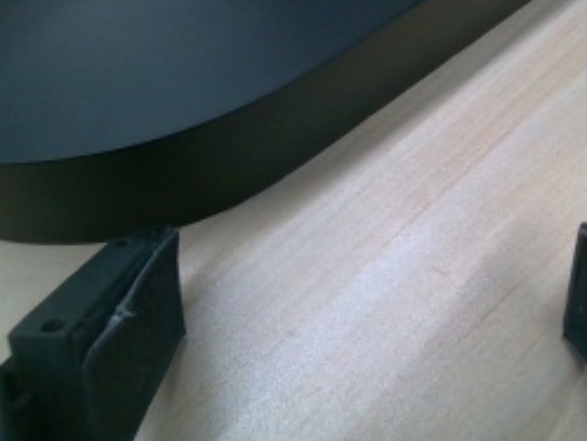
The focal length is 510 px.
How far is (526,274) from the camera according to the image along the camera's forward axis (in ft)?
0.356

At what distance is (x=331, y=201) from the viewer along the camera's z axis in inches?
4.73

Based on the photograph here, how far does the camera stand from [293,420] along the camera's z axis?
0.098 meters

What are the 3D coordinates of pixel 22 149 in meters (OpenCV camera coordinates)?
(-0.067, -0.018, 0.131)

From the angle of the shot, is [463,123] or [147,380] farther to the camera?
[463,123]

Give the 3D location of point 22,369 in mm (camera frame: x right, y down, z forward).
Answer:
(-32, 18, 62)

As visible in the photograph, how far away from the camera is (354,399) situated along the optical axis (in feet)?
0.324

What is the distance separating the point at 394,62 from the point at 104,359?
9.2 centimetres

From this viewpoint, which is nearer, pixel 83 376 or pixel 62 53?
pixel 83 376

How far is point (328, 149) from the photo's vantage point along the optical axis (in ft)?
0.418

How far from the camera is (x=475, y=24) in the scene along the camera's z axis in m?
0.135

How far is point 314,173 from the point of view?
0.124 m

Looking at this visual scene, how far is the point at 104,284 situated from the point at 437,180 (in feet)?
0.263

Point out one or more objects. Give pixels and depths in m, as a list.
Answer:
- black tray (180,175): 0.105 m

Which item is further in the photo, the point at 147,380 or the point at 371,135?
the point at 371,135

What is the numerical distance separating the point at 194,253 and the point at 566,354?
0.267 feet

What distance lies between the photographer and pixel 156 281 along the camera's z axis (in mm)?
82

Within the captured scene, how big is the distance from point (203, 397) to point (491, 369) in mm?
57
